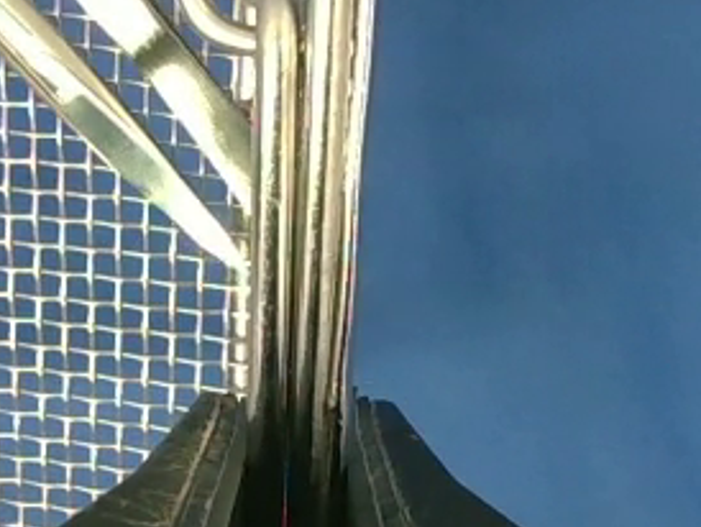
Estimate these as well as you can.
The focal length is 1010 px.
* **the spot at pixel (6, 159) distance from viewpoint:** 17.8 centimeters
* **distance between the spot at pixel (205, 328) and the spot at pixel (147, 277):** 1.4 centimeters
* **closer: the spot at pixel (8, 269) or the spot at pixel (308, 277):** the spot at pixel (308, 277)
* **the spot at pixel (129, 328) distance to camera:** 18.3 centimeters
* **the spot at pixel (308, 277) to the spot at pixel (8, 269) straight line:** 8.2 centimeters
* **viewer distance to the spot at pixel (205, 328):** 18.3 centimeters
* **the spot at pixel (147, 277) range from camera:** 17.9 centimeters
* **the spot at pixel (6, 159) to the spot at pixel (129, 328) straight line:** 3.7 centimeters
